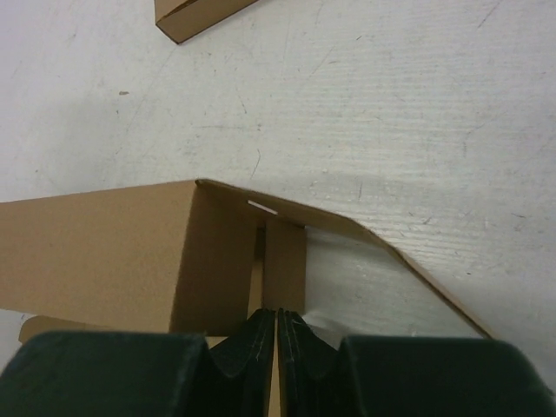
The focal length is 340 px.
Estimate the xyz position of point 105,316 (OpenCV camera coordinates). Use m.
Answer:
(-0.055, 0.036, 0.110)

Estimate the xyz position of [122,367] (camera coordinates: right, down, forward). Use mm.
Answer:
(-15, 15, 33)

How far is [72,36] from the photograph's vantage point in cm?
35.6

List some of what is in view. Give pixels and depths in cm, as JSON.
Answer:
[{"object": "box", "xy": [95, 252], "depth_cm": 12.2}]

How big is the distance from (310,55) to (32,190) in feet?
0.946

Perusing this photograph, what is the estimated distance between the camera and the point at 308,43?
0.217 meters

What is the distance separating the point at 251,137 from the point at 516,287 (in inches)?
6.34

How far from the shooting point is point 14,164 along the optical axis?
1.150ft

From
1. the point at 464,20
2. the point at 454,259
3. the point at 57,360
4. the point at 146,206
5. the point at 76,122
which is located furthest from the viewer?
the point at 76,122

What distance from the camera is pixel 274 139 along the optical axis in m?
0.212

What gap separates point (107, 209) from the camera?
0.419ft

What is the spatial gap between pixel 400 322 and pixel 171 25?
25.3 cm

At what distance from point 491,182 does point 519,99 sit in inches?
1.64

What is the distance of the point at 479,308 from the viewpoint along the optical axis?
14.5 centimetres

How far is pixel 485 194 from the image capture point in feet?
0.505

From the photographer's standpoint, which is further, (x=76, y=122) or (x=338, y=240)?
(x=76, y=122)

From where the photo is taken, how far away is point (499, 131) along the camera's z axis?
157 millimetres

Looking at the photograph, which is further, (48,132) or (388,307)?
(48,132)
